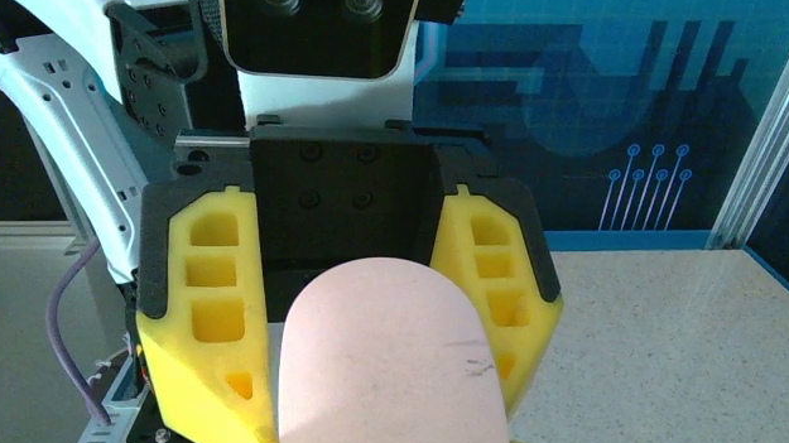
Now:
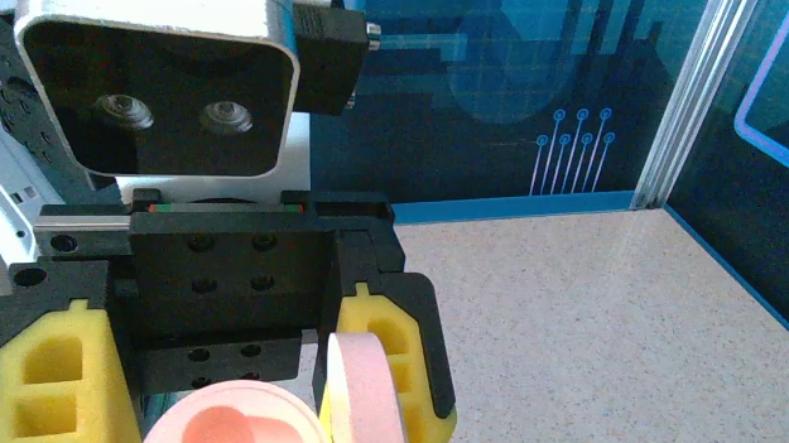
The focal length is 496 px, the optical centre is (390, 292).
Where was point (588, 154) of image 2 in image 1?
[663, 191]
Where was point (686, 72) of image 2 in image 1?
[771, 110]
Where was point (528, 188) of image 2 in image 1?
[597, 223]
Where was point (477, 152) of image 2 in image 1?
[547, 184]
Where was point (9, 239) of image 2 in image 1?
[112, 233]
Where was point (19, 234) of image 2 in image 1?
[121, 228]
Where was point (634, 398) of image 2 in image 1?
[713, 440]
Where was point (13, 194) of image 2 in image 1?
[119, 192]
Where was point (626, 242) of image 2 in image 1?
[703, 281]
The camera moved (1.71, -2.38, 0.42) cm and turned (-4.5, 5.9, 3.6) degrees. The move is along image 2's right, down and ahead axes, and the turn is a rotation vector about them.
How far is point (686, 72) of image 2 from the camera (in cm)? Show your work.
Same point in image 1: (771, 110)
Lens distortion: small
With the camera's turn undone = (771, 110) rotated by (4.5, -5.9, -3.6) degrees = (694, 57)
Parallax in y = 57 - 72 = -15 px
Pixels from centre = 57 - 292 = -235 px
Depth = (focal length * move down - pixels from centre * move ahead) / parallax = (496 * (-2.38) - (-235) * 0.42) / (-15) = (-1180.48 - (-98.7)) / (-15) = -1081.78 / (-15) = 72.1 cm
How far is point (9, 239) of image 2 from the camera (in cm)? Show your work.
Same point in image 1: (112, 233)
Lens distortion: small
With the camera's turn undone = (112, 233) rotated by (4.5, -5.9, -3.6) degrees = (32, 208)
Parallax in y = 208 - 239 = -31 px
Pixels from centre = 208 - 292 = -84 px
Depth = (focal length * move down - pixels from centre * move ahead) / parallax = (496 * (-2.38) - (-84) * 0.42) / (-31) = (-1180.48 - (-35.28)) / (-31) = -1145.2 / (-31) = 36.9 cm
